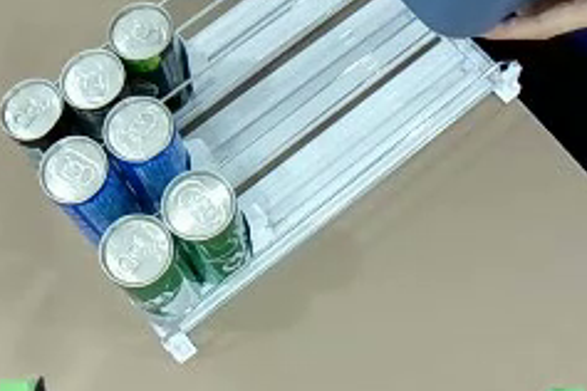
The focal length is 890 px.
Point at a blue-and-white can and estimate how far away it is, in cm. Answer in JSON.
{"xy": [147, 149], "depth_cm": 62.8}
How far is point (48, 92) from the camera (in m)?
0.67
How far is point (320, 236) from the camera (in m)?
0.74
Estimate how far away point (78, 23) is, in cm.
83.8
